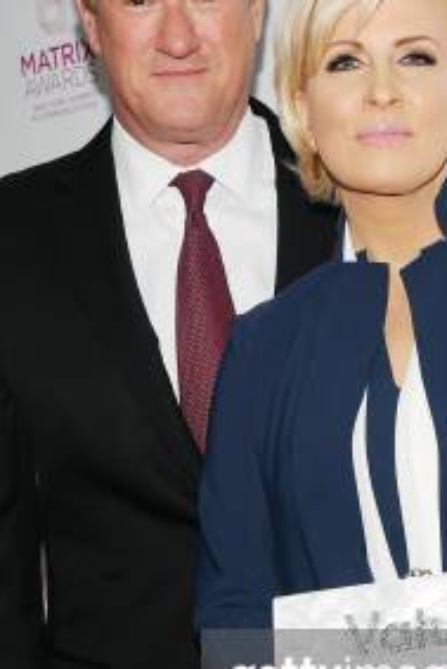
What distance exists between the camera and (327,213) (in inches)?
88.9

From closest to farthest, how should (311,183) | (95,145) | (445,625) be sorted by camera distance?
(445,625) < (311,183) < (95,145)

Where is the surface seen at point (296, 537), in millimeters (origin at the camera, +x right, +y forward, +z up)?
(78, 1817, -218)

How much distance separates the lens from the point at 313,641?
1700mm

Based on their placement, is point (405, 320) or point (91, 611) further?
point (91, 611)

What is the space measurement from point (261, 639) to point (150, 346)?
0.50 metres

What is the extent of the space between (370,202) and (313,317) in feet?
0.46

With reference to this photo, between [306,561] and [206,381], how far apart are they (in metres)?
0.39

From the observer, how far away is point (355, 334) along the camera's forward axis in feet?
5.99

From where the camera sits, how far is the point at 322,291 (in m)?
1.91

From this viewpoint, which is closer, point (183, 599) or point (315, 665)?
point (315, 665)

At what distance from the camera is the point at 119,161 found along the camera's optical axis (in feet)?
7.68

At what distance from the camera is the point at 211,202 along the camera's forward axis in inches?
89.7

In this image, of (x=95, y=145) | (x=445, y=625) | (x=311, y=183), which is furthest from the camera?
(x=95, y=145)

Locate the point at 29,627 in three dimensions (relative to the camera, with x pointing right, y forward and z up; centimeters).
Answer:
(-26, 228, -39)

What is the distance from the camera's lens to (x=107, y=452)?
2152 mm

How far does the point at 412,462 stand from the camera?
1.73 m

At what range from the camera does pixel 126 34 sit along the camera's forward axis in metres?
2.20

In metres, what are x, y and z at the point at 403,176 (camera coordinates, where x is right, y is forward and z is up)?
(0.19, 1.82, 0.17)

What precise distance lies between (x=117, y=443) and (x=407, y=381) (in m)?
0.50

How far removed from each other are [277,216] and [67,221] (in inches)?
11.1

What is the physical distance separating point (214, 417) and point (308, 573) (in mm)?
229

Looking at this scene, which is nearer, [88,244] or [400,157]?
[400,157]
